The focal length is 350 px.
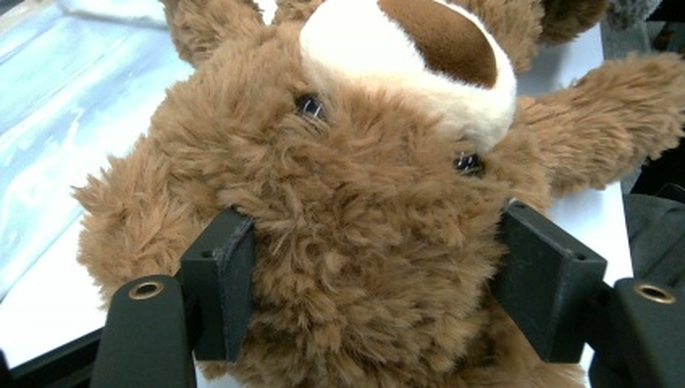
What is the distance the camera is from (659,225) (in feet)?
0.989

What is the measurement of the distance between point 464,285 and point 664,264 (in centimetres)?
29.5

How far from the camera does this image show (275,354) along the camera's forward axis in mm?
83

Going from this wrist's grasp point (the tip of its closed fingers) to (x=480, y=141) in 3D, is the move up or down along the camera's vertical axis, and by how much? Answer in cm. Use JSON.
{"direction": "up", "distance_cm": 2.0}

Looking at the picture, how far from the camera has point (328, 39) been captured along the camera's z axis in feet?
0.265

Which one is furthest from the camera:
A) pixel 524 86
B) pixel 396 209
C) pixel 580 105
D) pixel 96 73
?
pixel 96 73

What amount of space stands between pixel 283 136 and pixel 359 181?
2.1cm

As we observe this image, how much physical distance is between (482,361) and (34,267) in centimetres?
22.3

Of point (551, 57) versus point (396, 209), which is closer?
point (396, 209)

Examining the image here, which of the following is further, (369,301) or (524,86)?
(524,86)

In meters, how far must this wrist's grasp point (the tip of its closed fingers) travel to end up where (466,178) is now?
0.039

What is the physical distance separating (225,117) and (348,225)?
0.040m

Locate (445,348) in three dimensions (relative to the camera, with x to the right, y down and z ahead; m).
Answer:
(0.024, 0.036, 0.082)

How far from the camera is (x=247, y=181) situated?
0.083 meters

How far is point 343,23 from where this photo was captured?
0.081 meters

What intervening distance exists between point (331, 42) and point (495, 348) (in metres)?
0.086

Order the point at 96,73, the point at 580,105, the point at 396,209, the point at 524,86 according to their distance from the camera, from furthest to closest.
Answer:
the point at 96,73
the point at 524,86
the point at 580,105
the point at 396,209

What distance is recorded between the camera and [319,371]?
82mm

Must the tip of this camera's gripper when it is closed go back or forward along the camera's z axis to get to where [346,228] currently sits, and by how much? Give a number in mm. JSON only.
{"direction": "back", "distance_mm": 35}

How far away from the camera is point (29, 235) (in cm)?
19.8

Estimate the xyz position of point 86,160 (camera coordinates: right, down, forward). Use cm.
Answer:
(-16.8, -2.2, 22.8)

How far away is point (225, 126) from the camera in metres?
0.084

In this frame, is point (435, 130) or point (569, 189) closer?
point (435, 130)

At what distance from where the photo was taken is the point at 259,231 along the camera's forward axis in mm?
81

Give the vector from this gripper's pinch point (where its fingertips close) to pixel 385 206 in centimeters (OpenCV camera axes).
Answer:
(0.0, -0.5, -3.6)

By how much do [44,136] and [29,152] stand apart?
0.60 inches

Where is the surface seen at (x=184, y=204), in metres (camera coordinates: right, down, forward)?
(-0.040, 0.003, 0.088)
